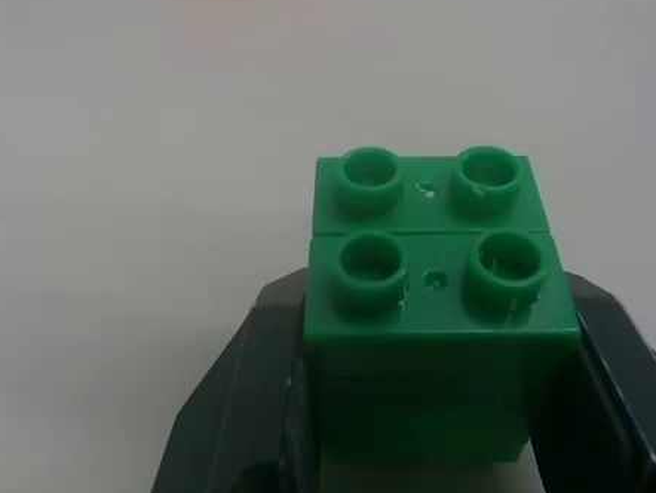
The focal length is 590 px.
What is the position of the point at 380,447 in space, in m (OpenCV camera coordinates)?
(0.008, 0.029, 0.083)

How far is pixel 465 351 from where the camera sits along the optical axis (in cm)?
6.9

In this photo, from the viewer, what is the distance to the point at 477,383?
0.242 ft

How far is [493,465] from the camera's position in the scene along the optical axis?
0.272ft

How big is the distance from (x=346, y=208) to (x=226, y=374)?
27 millimetres

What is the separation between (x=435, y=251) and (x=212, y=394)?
0.107 feet

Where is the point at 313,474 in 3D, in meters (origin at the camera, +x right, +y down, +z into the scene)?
(-0.002, 0.029, 0.074)

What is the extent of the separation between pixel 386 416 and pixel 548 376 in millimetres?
22

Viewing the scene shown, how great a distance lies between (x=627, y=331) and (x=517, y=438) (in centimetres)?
2.3

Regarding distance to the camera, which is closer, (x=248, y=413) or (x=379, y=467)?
(x=248, y=413)

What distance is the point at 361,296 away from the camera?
0.067m

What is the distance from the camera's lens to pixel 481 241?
7.1 cm

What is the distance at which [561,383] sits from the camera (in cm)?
7.3

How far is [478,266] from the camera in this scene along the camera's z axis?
0.068 m

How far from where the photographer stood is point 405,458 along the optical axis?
8.4 cm

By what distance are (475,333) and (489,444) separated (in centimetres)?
2.5

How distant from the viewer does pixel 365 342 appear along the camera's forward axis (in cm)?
6.8

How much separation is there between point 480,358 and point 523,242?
0.050 ft

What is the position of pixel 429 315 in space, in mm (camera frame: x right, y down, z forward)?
(12, 8, 69)
